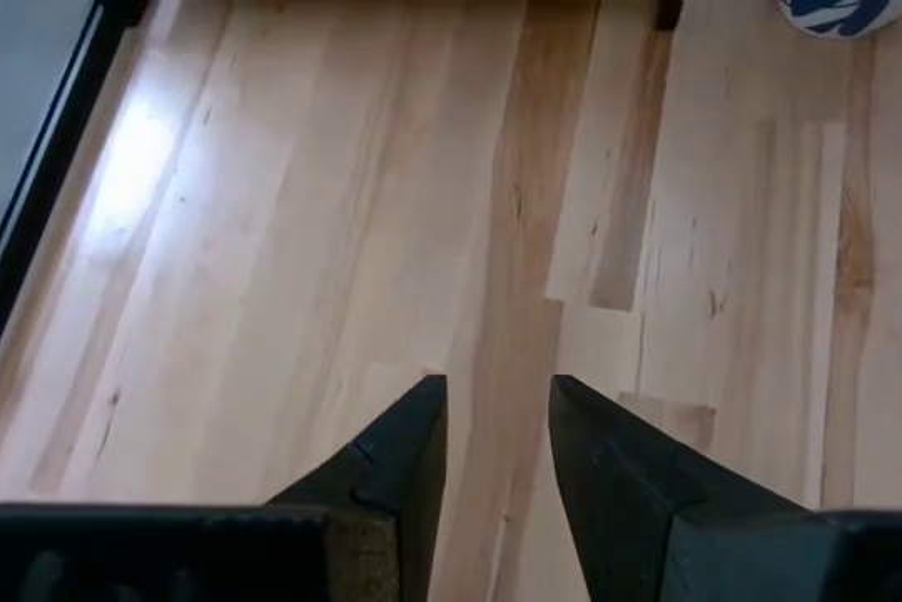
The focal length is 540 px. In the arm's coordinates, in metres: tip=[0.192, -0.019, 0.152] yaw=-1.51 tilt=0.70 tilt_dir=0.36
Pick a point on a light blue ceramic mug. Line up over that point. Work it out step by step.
Light blue ceramic mug: pixel (844, 24)
Spot straight below the gripper: (561, 448)
Error right in the image ~ 0.155 m
Error up in the image ~ 0.205 m
Image right, in the arm's axes = (cos(yaw), sin(yaw)) = (cos(-1.51), sin(-1.51)) = (0.061, -0.998)
Image up, in the arm's axes = (-sin(yaw), cos(yaw)) = (0.998, 0.061)
Move = error right * image right + error up * image up = 0.155 * (0.061, -0.998) + 0.205 * (0.998, 0.061) = (0.214, -0.142) m
New position = tip + move = (0.192, -0.019) + (0.214, -0.142) = (0.406, -0.161) m
Length of the move = sqrt(0.214**2 + (-0.142)**2) = 0.257 m
Lined up before moving (within 0.02 m)? 0.257 >= 0.02, so no
